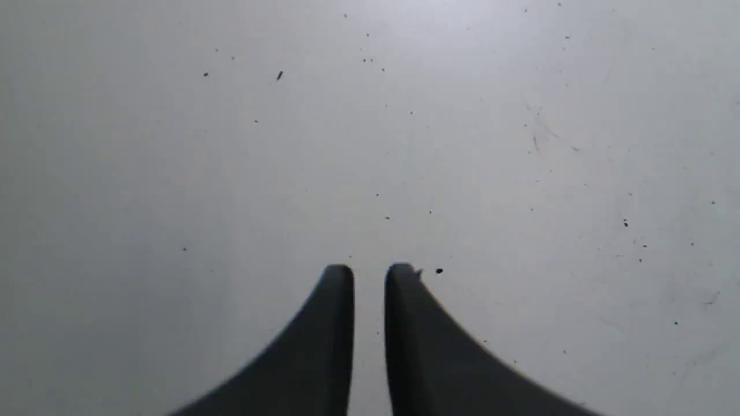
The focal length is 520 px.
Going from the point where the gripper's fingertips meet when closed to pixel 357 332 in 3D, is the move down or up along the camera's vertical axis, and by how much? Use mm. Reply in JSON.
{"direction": "down", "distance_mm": 34}

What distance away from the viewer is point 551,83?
0.24 meters

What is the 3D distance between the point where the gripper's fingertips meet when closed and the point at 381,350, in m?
0.10

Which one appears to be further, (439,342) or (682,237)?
(682,237)

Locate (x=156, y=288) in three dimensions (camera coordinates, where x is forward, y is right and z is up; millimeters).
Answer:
(204, -81, -43)

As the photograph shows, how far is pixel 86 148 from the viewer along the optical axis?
0.20 meters

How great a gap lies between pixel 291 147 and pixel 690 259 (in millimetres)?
188

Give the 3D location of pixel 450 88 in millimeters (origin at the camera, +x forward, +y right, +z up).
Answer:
(229, 38, 39)

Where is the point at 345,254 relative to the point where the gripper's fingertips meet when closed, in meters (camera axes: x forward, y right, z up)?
(0.095, -0.010, -0.003)

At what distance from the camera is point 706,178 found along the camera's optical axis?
0.24m

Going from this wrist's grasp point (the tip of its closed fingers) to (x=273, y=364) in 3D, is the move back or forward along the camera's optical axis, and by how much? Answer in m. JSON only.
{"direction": "back", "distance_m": 0.047}

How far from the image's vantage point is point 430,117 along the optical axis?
22.6cm

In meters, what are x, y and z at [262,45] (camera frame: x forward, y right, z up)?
(0.218, -0.042, 0.055)

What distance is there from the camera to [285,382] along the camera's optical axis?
0.07 metres

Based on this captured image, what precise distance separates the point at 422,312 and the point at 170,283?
0.14 metres

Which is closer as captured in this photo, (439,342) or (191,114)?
(439,342)

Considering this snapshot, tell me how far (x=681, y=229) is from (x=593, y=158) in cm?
5.3

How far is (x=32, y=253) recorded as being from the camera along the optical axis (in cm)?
19.8

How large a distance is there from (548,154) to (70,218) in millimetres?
199

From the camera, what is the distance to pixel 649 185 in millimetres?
239

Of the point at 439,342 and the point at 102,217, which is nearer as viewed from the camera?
the point at 439,342

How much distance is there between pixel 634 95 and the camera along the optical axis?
0.793 feet

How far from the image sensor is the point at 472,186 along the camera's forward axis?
0.744ft

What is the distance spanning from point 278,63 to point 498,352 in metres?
0.15

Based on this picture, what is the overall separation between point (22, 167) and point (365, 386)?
159 mm
